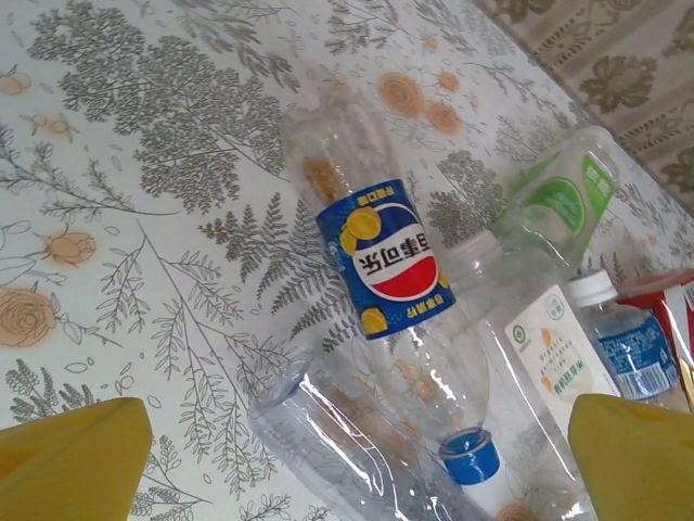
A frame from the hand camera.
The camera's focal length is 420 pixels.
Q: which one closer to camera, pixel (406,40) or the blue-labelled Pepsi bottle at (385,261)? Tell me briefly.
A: Pretty sure it's the blue-labelled Pepsi bottle at (385,261).
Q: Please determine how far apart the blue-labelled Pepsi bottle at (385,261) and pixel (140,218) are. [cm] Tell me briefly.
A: ~13.6 cm
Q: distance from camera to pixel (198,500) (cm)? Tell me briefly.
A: Pixel (198,500) sits about 20.9 cm away.
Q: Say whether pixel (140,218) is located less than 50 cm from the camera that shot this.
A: Yes
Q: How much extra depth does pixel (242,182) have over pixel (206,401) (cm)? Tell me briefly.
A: About 3.8 cm.
